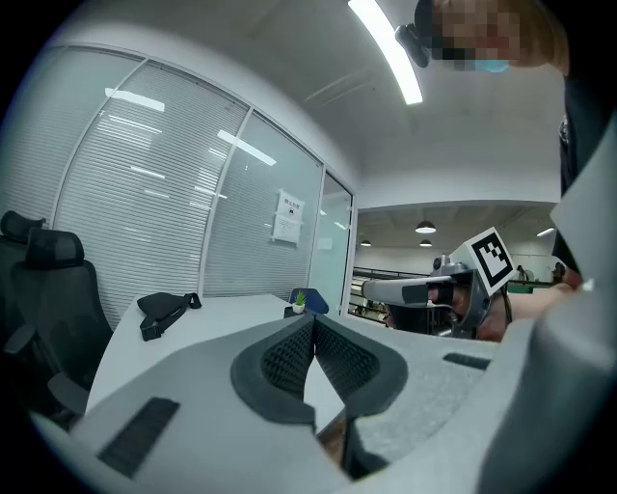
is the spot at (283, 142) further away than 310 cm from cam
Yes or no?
no

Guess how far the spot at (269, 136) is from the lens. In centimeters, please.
roughly 115.5 cm

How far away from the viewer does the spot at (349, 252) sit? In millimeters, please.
roughly 2305 mm

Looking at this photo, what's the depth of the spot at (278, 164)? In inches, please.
roughly 49.3 in

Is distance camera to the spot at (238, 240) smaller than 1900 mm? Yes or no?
yes

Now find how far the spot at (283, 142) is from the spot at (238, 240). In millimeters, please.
roughly 1073 mm

